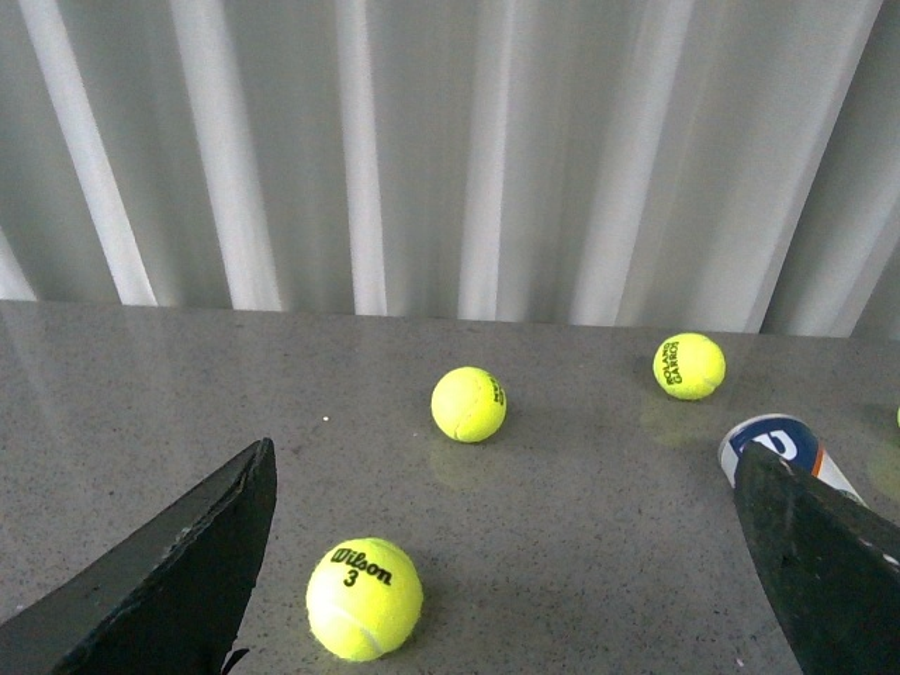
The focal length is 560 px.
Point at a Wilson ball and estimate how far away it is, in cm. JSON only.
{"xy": [363, 599], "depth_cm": 30.9}
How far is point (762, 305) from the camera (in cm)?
70.0
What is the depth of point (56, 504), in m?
0.425
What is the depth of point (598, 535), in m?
0.429
